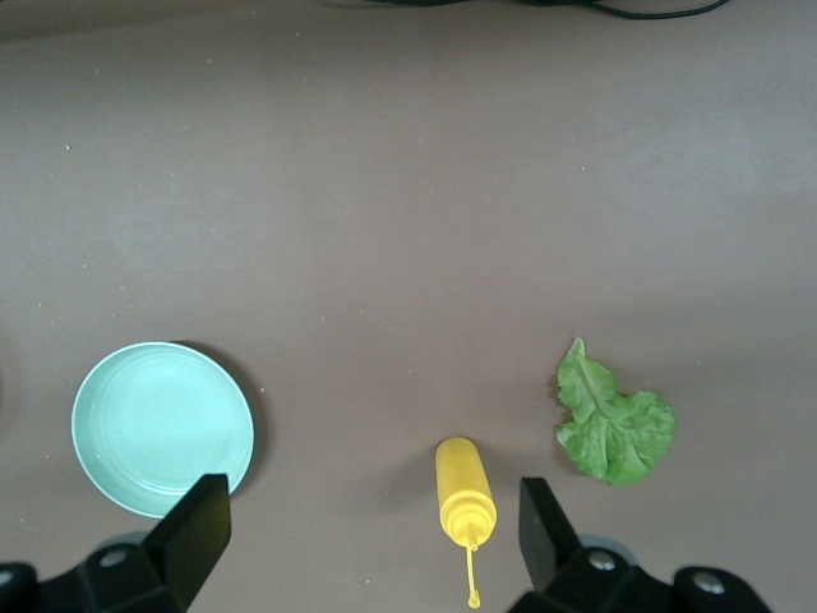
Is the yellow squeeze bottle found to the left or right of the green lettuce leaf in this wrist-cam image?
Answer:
left
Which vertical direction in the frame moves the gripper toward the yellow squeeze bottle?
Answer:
down
